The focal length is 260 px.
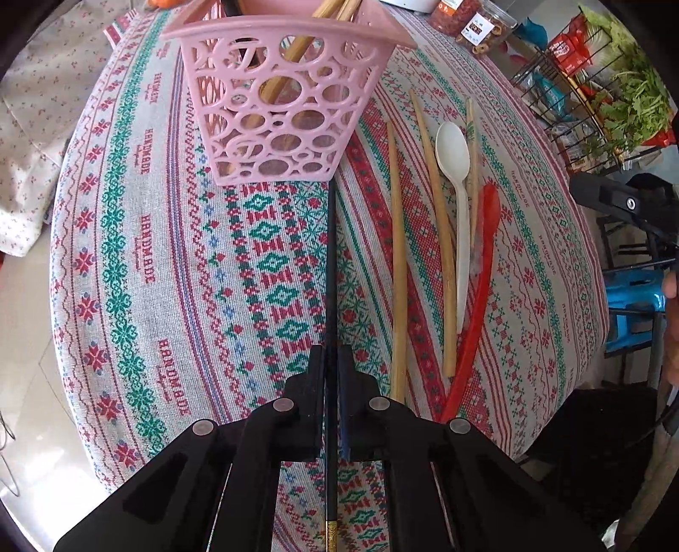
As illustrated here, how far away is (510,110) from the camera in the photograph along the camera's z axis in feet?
0.769

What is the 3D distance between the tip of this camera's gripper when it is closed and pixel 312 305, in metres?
0.027

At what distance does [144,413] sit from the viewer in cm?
9.9

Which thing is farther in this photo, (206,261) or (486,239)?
(486,239)

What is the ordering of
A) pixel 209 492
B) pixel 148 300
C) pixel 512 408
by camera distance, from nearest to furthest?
pixel 209 492, pixel 148 300, pixel 512 408

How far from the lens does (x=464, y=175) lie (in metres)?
0.168

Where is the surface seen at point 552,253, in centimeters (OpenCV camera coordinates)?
(22.3, -3.4, 19.1)

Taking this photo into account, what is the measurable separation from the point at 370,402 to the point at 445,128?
0.196 meters

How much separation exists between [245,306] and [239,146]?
77 millimetres

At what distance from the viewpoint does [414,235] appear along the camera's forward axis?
155mm

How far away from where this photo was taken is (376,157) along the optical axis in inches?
6.24

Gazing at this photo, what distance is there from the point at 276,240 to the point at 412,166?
4.35 inches

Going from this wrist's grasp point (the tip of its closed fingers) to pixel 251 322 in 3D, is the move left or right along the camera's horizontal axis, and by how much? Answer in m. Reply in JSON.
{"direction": "left", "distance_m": 0.040}

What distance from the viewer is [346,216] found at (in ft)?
0.478

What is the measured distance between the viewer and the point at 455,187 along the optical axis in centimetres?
15.9

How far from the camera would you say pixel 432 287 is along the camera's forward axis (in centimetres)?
15.2

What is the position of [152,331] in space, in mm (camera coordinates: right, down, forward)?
(-92, 23, 110)

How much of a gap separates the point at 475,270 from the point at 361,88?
0.445 feet

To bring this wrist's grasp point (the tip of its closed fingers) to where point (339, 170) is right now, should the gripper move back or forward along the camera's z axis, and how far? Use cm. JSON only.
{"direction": "forward", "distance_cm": 2.0}

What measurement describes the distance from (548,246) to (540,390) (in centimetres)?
14.0

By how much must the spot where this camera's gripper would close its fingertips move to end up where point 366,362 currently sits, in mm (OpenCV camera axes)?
(19, 6, 4)

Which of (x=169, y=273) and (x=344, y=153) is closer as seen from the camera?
(x=169, y=273)

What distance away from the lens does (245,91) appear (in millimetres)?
70

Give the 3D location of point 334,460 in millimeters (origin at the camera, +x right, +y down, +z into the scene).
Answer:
(1, 85, 106)

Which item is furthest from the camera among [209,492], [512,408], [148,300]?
[512,408]

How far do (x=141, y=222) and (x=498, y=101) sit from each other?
0.414 meters

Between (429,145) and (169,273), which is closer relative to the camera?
(169,273)
